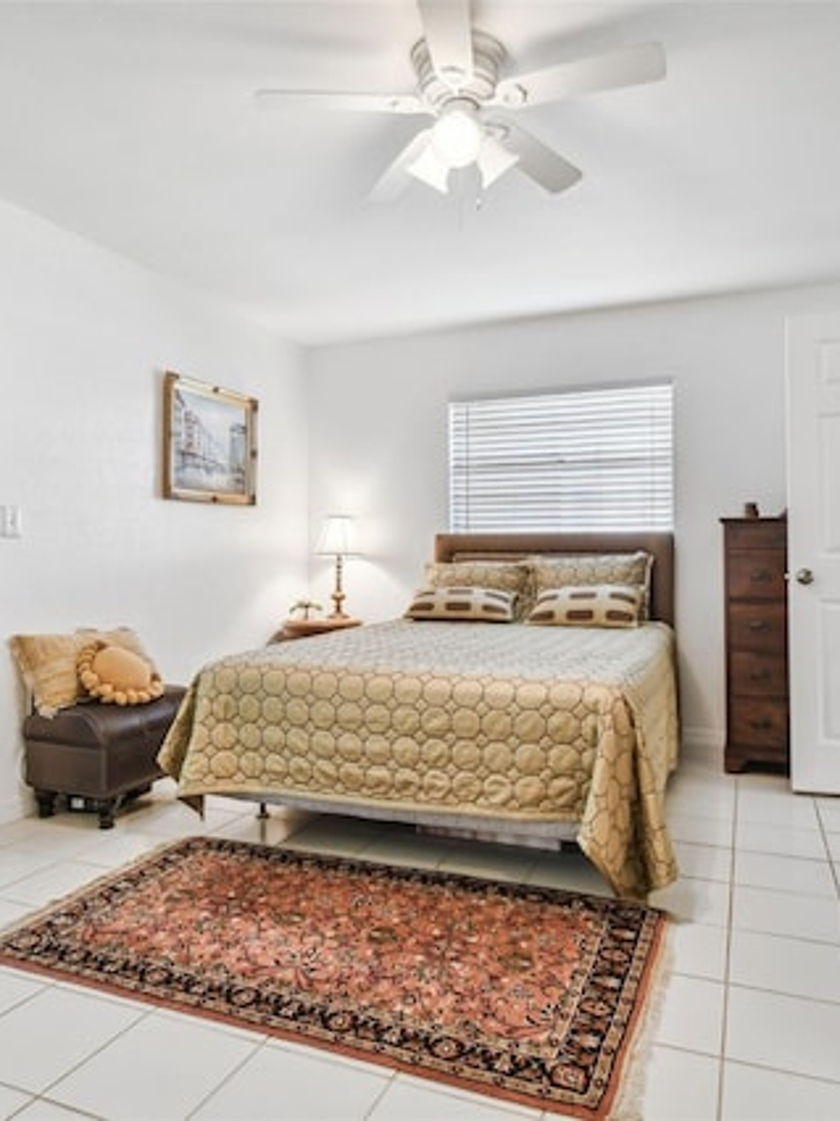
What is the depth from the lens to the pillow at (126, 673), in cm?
313.7
